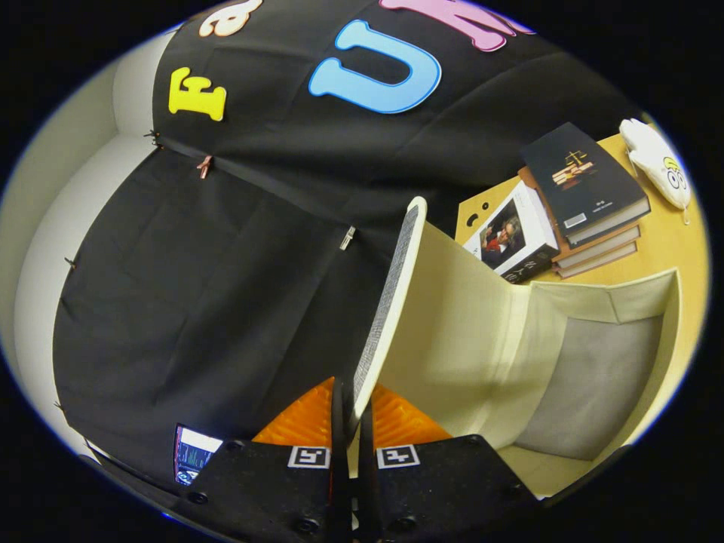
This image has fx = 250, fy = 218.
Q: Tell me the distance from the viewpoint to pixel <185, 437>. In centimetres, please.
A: 44.0cm
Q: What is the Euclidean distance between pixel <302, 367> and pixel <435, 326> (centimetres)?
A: 71.6cm
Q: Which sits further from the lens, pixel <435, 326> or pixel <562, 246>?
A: pixel <562, 246>
